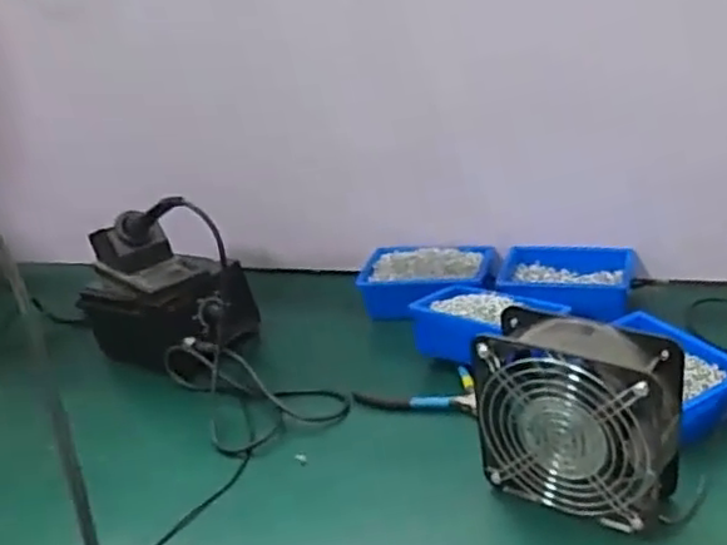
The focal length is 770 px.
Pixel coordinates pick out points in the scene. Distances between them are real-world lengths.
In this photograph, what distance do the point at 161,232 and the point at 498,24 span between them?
0.446m

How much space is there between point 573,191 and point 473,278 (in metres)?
0.183

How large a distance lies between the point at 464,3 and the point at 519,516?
581 mm

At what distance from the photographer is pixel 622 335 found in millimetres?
527

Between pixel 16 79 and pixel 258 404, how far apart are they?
631 millimetres

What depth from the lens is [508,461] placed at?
1.944ft

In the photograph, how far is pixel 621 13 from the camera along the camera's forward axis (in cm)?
86.2

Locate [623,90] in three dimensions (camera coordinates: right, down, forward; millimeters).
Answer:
(306, -214, 888)

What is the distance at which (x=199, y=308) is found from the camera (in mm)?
881

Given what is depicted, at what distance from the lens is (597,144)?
91.7 cm

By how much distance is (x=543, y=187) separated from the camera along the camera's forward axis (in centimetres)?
94.6

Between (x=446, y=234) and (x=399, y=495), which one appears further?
(x=446, y=234)

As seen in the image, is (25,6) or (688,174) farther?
(25,6)

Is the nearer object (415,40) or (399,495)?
(399,495)

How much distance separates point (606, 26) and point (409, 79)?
0.768 feet

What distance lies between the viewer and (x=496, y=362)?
1.843 ft

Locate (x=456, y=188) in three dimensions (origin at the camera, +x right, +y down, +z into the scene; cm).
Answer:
(11.8, -10.3, 95.8)

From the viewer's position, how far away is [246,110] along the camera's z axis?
2.936ft

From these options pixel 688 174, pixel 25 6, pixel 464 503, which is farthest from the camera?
pixel 25 6

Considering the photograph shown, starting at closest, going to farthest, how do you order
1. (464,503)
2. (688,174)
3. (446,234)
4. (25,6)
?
(464,503)
(688,174)
(446,234)
(25,6)

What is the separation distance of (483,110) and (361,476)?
0.472 meters

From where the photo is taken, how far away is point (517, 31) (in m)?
0.902

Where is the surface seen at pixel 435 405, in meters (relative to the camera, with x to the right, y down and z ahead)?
(0.071, 0.129, 0.743)
